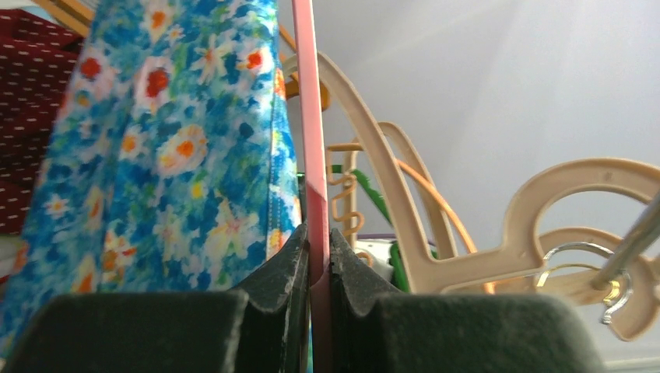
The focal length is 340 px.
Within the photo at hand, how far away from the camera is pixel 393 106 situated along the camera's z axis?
2.502 ft

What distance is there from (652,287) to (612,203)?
583 mm

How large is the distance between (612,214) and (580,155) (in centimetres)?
13.6

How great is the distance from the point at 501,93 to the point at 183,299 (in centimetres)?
77.7

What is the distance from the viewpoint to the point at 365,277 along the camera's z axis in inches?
3.41

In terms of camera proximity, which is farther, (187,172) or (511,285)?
(511,285)

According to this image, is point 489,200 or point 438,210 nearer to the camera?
point 438,210

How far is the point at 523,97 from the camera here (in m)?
0.666

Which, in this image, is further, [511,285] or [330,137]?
[330,137]

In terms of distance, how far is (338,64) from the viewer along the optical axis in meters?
0.795

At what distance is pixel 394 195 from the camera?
0.203m

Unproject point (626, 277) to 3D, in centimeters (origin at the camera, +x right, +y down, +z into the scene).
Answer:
(19.0, 5.5, 20.8)

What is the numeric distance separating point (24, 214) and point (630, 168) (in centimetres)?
45.8

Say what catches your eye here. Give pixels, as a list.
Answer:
- pink hanger (310, 133)
- skirt (171, 141)

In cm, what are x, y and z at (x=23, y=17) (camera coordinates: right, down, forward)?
(-30.8, -17.7, 34.1)

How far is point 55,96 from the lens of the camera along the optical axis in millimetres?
319

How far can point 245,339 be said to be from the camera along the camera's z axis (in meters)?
0.035

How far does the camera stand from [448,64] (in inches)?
27.92
